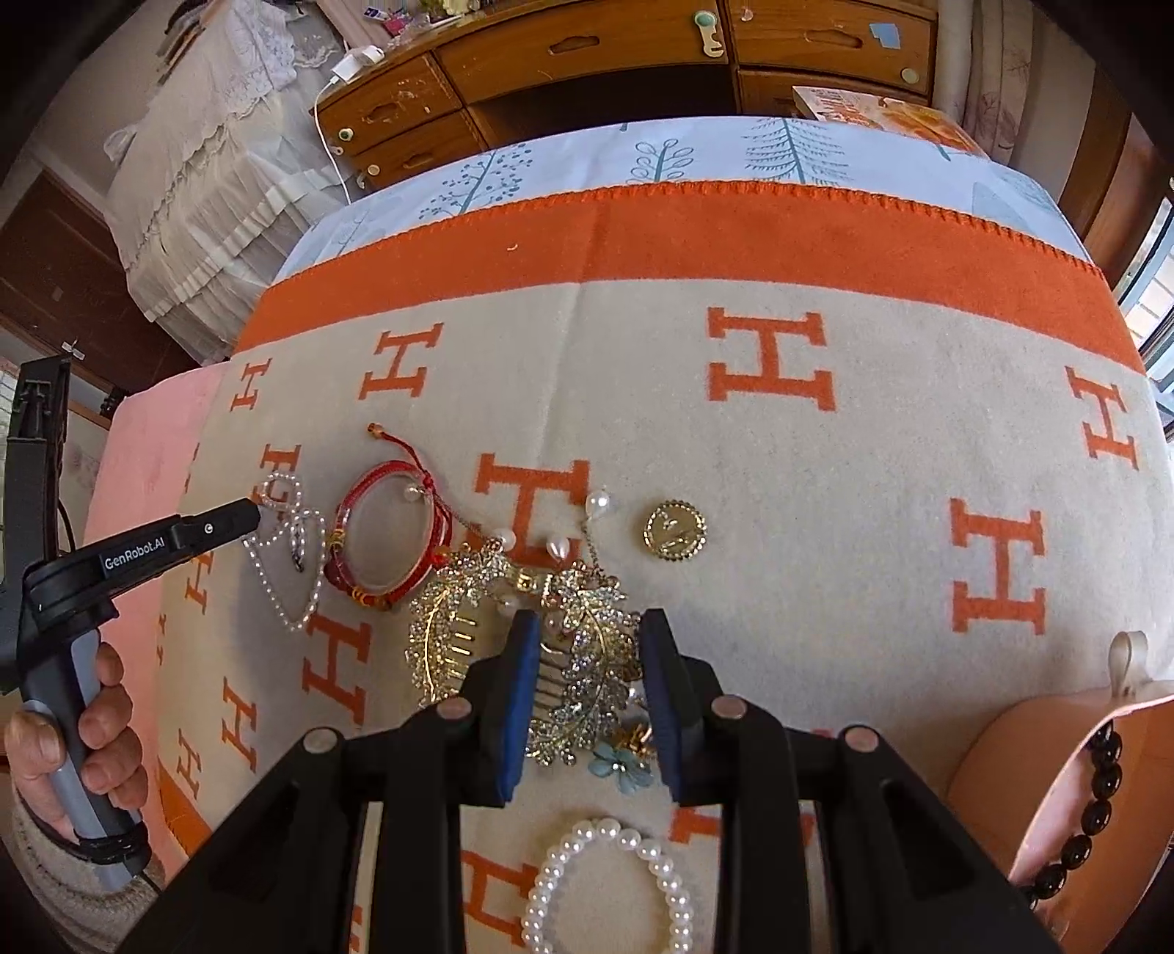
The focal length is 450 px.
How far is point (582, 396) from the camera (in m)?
0.167
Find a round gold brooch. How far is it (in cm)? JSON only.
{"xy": [674, 529], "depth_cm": 14.1}
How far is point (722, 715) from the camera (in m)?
0.076
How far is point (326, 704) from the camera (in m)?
0.164
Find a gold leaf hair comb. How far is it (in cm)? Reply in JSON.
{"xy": [587, 660], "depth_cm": 12.5}
